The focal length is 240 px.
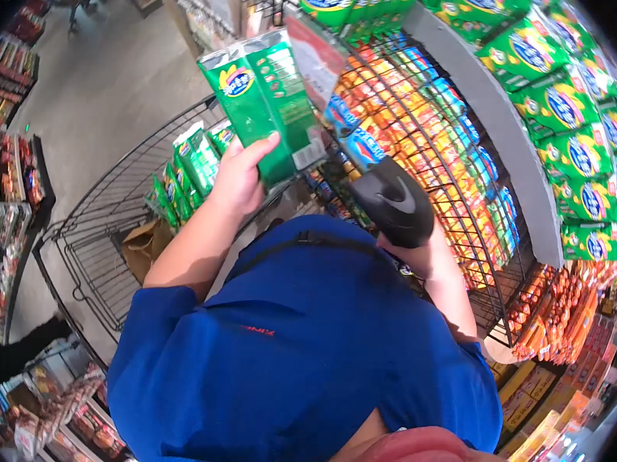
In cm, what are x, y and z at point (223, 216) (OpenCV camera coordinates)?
(-10.4, -1.9, 27.9)

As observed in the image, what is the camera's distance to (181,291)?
24.2 centimetres

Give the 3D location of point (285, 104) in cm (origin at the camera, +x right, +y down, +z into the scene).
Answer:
(-2.5, -14.9, 25.0)

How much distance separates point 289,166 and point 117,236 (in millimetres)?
718

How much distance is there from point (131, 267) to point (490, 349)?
3.615 ft

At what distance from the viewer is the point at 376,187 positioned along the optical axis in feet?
0.776

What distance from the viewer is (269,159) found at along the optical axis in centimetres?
28.7

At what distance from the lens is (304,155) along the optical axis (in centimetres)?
30.2

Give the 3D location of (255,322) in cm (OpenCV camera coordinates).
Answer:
(-4.3, 7.5, 18.0)

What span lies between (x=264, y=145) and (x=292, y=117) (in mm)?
51

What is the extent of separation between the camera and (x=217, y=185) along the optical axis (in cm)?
27.1

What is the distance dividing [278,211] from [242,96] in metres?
1.130

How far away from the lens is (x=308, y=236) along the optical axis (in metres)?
0.338

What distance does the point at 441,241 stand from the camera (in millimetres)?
284

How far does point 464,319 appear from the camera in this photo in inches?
11.60

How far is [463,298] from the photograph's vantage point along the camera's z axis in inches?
11.56
